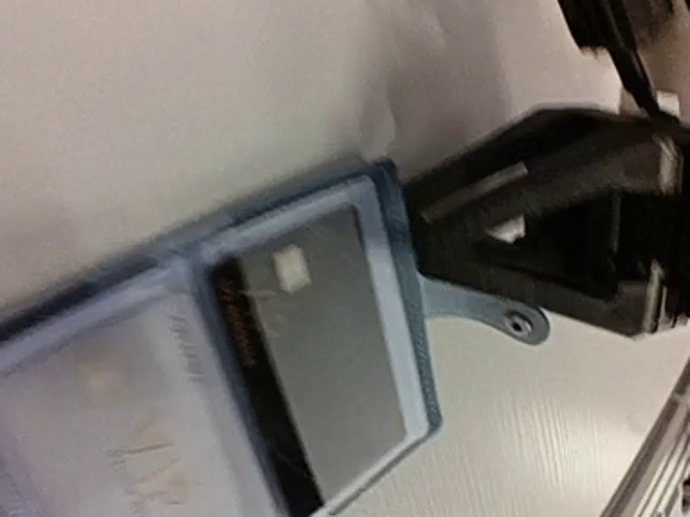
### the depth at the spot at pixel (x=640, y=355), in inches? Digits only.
15.9

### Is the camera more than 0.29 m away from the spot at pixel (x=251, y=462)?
no

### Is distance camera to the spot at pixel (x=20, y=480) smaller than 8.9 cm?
no

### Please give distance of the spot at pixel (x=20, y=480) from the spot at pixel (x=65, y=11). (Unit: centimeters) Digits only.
11.0

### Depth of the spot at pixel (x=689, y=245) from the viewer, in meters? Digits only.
0.168

